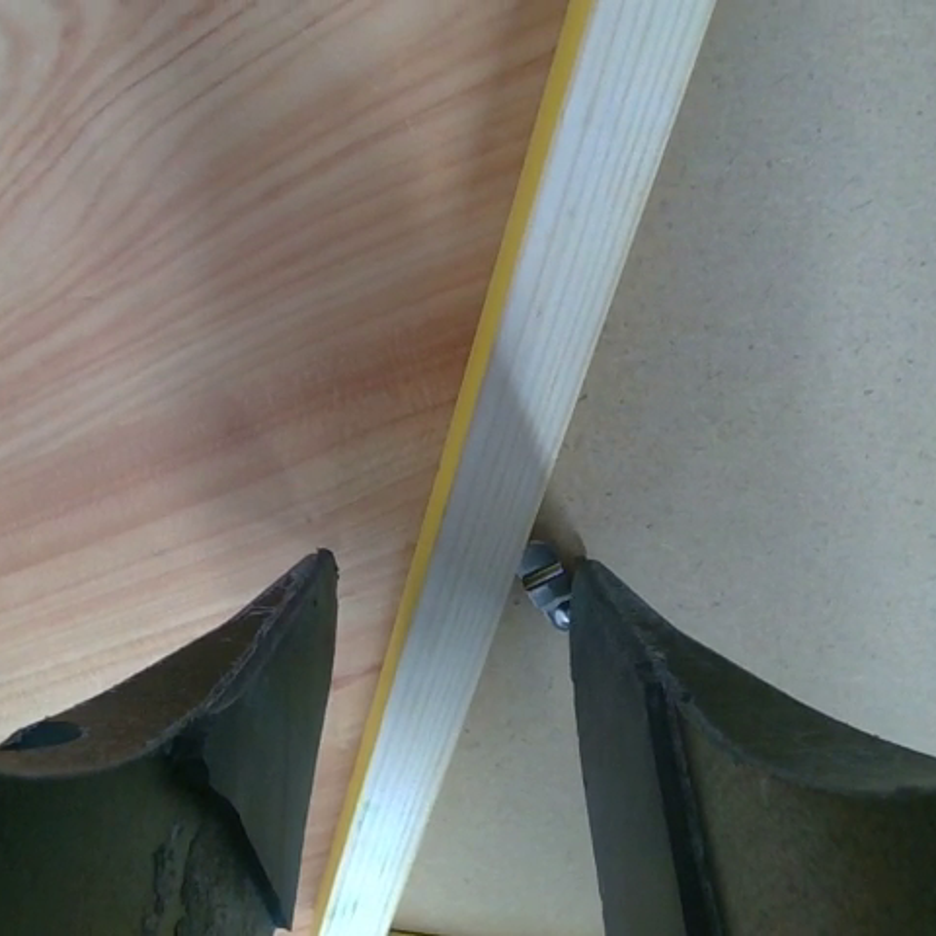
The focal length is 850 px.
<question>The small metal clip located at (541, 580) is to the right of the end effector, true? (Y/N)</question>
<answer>Y</answer>
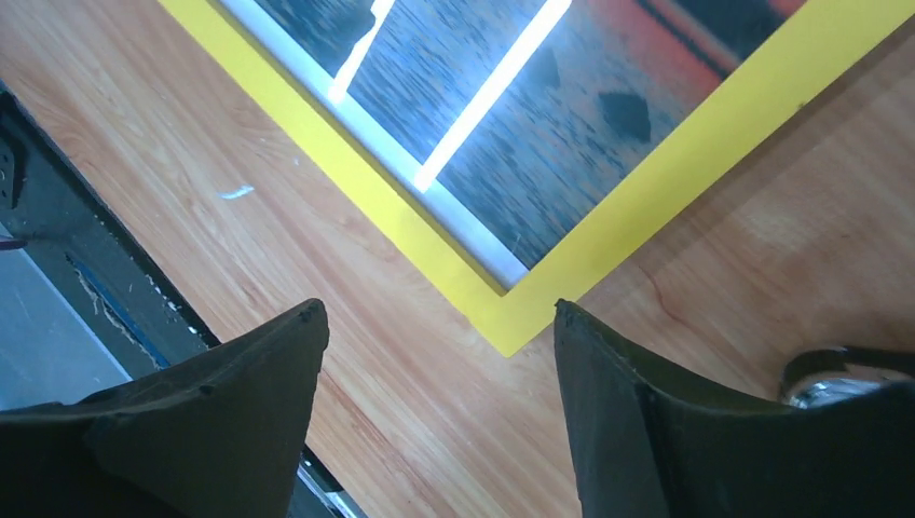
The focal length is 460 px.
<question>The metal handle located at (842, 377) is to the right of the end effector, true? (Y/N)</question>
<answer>Y</answer>
